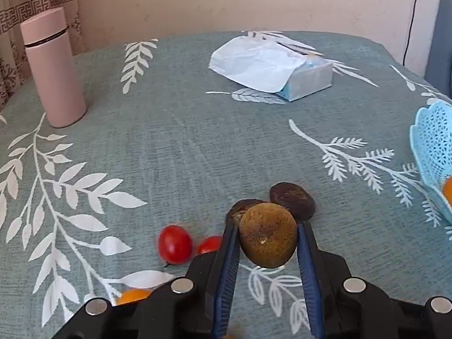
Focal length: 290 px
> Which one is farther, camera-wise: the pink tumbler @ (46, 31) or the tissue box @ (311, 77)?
The tissue box is the more distant one.
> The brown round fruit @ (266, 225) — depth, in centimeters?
11.1 centimeters or so.
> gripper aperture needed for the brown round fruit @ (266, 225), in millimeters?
23 millimeters wide.
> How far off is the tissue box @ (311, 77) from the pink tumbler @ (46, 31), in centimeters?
Looks like 35.8 centimeters.
